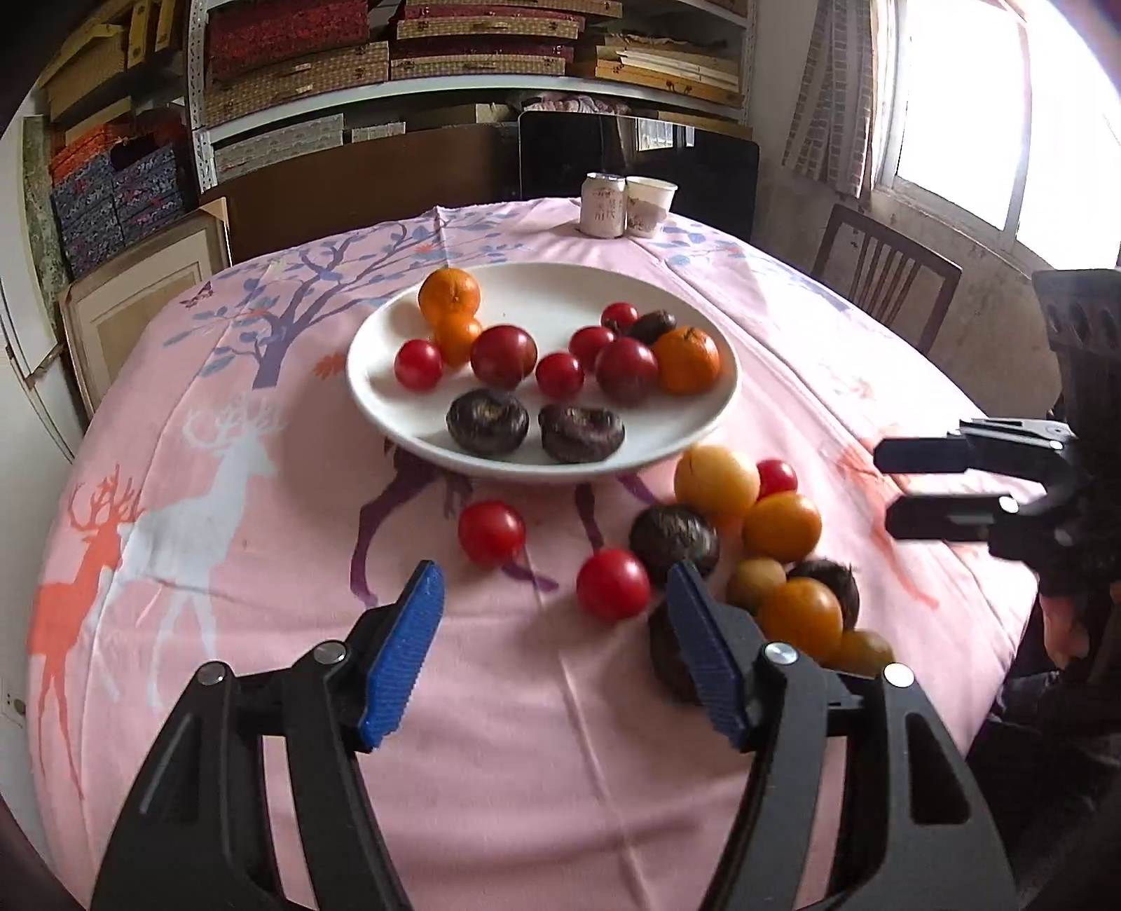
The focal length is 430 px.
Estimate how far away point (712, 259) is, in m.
0.496
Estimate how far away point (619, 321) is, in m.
0.299
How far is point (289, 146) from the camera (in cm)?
79.4
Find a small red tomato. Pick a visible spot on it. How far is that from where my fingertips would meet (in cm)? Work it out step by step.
Where the fingertips would meet: pixel (553, 573), depth ≈ 13.1 cm
Small red tomato: pixel (613, 583), depth ≈ 16.2 cm
Forward = object depth − fingertip depth = 16.2 − 13.1 = 3.1 cm
Right of the fingertips ≈ 2.3 cm
Down from the fingertips ≈ 1.3 cm
Distance = √(forward² + right² + down²) = √(3.1² + 2.3² + 1.3²) = 4.1 cm
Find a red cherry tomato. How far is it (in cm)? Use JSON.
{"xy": [418, 365], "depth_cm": 24.8}
